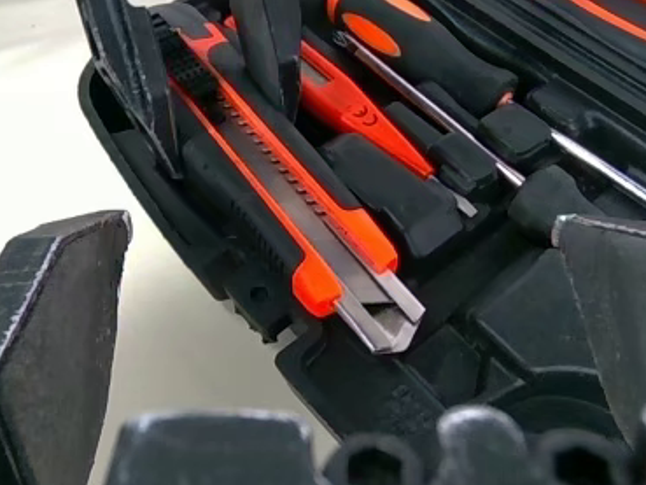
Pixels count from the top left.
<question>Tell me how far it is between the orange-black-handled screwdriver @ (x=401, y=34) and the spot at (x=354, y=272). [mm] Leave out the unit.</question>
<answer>105</answer>
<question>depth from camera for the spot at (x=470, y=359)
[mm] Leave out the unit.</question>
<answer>190</answer>
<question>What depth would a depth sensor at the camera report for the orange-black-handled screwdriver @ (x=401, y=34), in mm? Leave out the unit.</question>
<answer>248</answer>
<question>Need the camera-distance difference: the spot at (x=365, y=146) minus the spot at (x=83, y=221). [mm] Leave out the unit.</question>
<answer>135</answer>
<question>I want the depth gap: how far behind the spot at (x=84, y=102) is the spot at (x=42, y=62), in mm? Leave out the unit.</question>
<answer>50</answer>
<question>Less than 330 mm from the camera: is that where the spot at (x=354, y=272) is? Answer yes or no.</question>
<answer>Yes.</answer>
